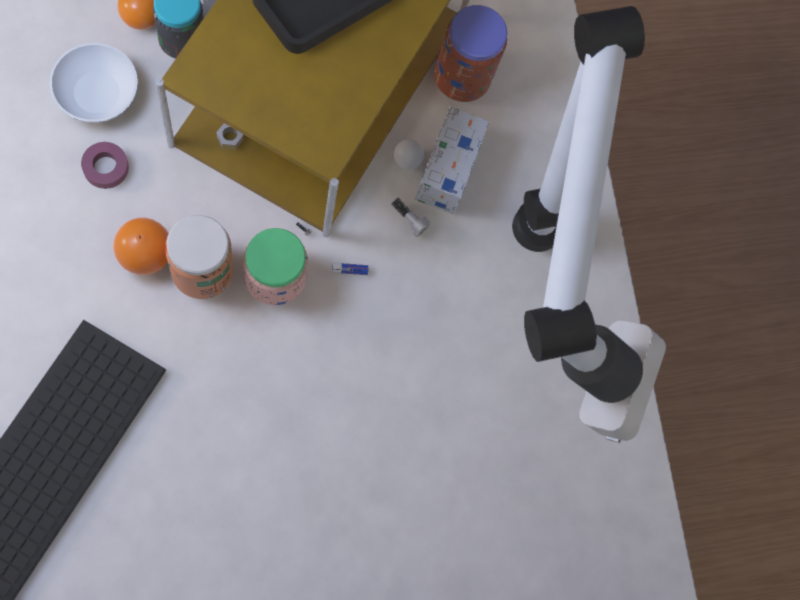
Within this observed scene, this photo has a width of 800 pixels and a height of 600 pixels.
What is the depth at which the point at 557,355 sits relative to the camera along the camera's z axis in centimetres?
124.0

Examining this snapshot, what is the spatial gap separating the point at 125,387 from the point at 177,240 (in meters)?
0.21

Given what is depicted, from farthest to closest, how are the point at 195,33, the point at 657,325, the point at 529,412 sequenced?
the point at 657,325 → the point at 529,412 → the point at 195,33

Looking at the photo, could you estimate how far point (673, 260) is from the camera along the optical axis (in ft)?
8.29

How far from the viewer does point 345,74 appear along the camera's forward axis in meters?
1.53

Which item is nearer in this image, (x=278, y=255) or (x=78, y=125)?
(x=278, y=255)

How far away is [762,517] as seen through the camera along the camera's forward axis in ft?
7.88

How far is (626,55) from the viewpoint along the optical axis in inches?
51.39

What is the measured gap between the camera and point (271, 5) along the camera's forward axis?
1.54m

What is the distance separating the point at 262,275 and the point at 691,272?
1.24 metres

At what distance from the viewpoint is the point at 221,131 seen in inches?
66.19

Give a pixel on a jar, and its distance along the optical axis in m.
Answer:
(275,266), 1.570 m

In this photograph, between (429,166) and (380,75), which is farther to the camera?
(429,166)

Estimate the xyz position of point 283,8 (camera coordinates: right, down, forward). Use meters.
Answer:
(-0.150, -0.375, 1.546)

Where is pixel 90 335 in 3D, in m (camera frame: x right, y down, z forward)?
(-0.412, 0.047, 1.599)

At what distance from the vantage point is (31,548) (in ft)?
4.99

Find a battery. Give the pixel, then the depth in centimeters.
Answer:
[350, 268], 166.6 centimeters

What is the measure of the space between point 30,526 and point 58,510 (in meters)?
0.04

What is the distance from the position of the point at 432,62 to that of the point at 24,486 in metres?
0.82
